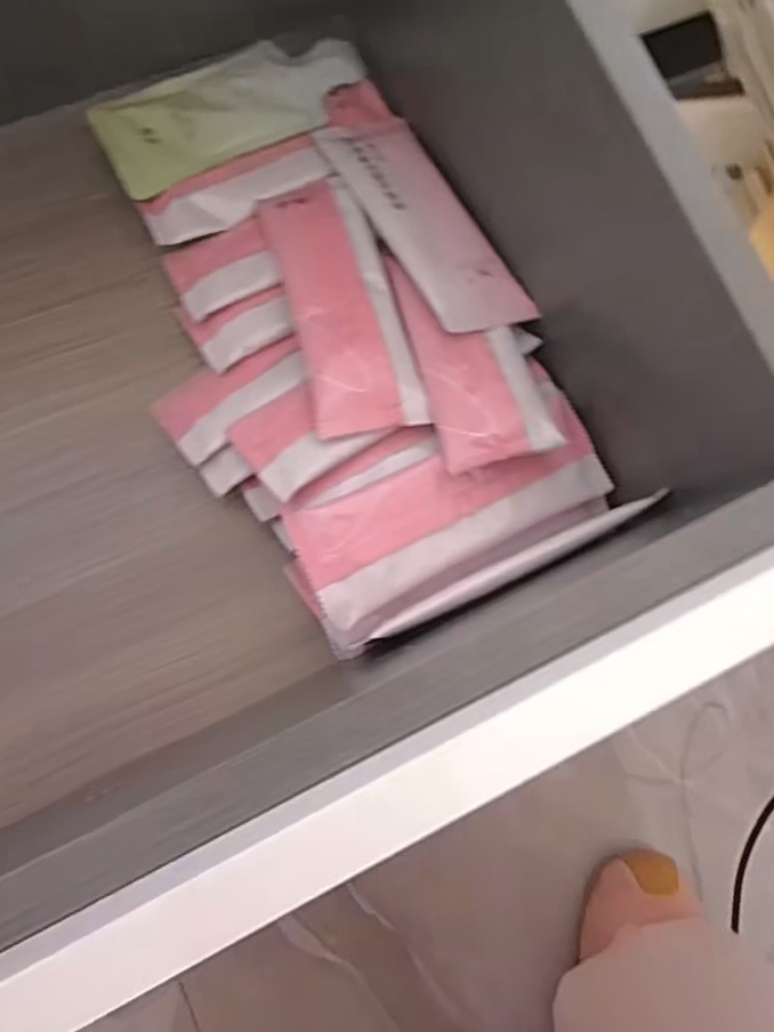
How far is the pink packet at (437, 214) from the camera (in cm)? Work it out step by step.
Edge pixels: (355, 128), (498, 328)
True size ≈ 13.3 cm
Apparent size = √((498 - 355)² + (328 - 128)²) = 246 px
Focal length ≈ 660 px
Depth = focal length × true size / apparent size = 660 × 13.3 / 246 = 35.7 cm
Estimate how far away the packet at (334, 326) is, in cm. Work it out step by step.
Edge pixels: (309, 187), (375, 432)
True size ≈ 13.3 cm
Apparent size = √((375 - 309)² + (432 - 187)²) = 254 px
Depth = focal length × true size / apparent size = 660 × 13.3 / 254 = 34.6 cm
